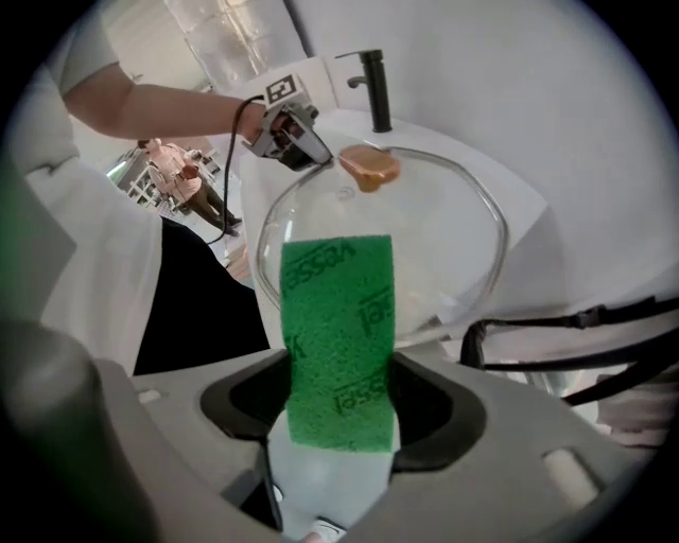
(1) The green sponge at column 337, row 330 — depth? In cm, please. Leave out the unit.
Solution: 9.9
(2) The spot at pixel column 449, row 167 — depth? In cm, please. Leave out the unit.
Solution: 19.1
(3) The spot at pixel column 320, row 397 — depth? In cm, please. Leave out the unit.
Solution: 9.5
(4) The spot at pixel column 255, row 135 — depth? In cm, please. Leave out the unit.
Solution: 21.7
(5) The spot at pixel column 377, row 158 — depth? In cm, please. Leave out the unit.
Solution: 12.4
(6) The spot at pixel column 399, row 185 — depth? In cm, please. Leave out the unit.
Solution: 21.1
